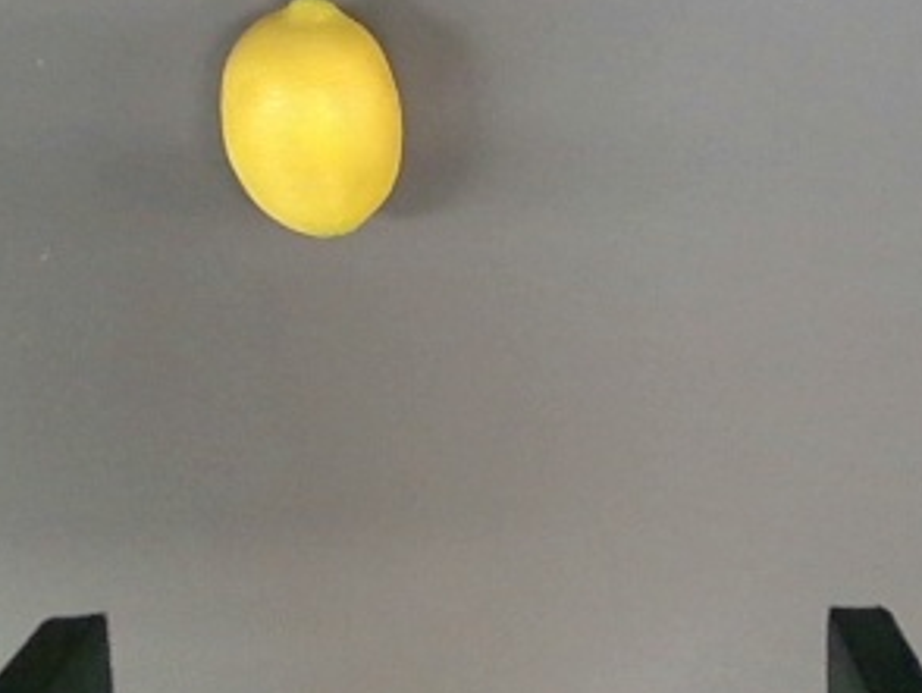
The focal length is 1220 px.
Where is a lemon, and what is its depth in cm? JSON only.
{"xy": [308, 89], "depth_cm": 42.6}
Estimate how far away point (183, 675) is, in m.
0.575
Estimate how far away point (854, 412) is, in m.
0.529
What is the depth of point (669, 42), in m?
0.476
